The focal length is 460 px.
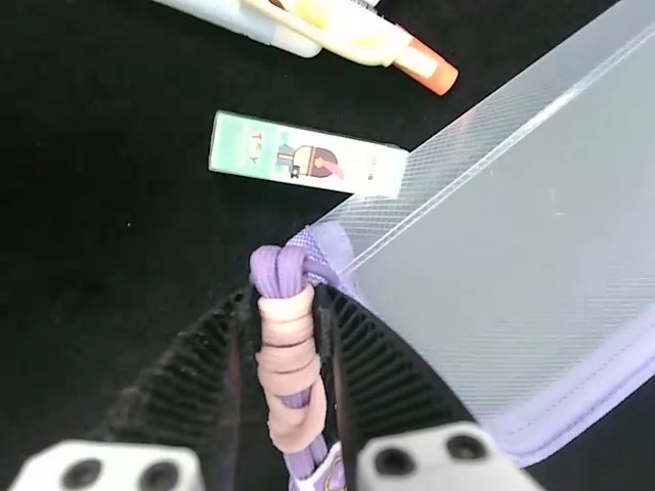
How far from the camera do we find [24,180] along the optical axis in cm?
14.6

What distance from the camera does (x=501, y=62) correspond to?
0.165m

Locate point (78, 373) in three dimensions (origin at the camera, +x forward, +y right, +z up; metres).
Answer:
(0.159, -0.088, -0.044)

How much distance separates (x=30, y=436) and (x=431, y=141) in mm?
177

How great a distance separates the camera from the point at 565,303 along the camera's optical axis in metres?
0.189

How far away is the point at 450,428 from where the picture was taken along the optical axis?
0.274ft

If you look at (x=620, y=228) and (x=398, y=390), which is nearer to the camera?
(x=398, y=390)

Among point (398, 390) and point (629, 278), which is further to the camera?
point (629, 278)

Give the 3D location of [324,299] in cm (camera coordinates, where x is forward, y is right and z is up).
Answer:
(12.1, -0.3, -1.4)

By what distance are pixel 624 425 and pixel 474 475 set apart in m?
0.168

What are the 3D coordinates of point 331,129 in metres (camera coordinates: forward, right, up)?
(0.159, -0.001, 0.040)

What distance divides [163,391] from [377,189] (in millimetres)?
105

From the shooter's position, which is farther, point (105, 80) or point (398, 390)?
point (105, 80)

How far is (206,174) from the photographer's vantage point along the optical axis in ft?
0.503

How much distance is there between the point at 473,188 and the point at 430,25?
0.197ft

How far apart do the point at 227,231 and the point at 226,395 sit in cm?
7.7

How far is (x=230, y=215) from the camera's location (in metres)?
0.157

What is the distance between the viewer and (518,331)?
189mm

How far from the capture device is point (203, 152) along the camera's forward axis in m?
0.152

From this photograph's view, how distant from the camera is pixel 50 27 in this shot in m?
0.141
